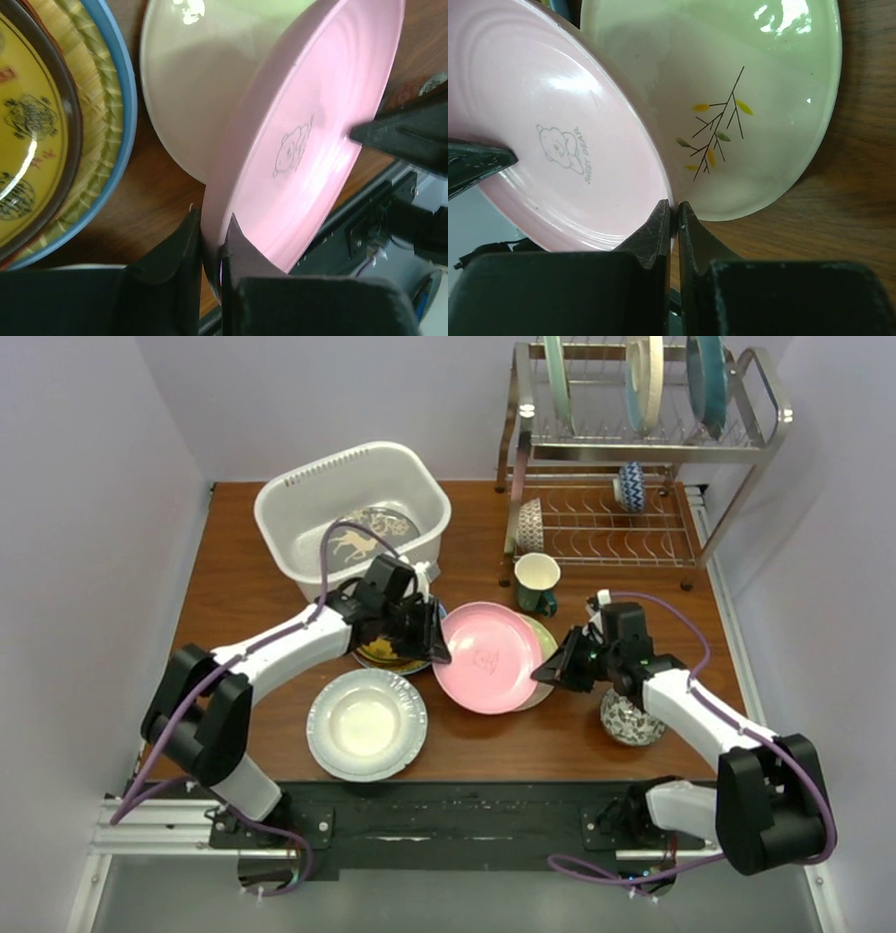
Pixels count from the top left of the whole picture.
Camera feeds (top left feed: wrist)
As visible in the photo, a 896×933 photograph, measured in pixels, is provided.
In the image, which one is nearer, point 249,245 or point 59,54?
point 249,245

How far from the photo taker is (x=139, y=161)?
0.683 ft

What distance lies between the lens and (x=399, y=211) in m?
0.44

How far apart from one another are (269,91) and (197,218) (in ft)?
0.22

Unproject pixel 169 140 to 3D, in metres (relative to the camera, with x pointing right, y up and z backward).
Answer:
(-0.044, 0.022, -0.204)

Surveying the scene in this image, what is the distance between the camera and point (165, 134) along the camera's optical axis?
20.0 centimetres

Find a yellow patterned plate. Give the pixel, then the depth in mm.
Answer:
[28, 140], 138 mm

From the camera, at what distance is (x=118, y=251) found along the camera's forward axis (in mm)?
222

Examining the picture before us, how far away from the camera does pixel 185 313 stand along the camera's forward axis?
0.263 ft

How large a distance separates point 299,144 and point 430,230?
0.33 metres

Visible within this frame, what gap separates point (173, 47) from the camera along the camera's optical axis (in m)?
0.19

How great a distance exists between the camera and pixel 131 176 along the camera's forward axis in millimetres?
208

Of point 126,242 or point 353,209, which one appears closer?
point 126,242

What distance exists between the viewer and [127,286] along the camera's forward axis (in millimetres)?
41

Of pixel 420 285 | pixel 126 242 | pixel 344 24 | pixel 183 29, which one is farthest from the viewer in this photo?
pixel 420 285

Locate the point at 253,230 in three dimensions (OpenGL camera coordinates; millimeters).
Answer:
(17, -40, -182)

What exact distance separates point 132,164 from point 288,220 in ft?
0.43

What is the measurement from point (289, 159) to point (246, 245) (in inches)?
4.15
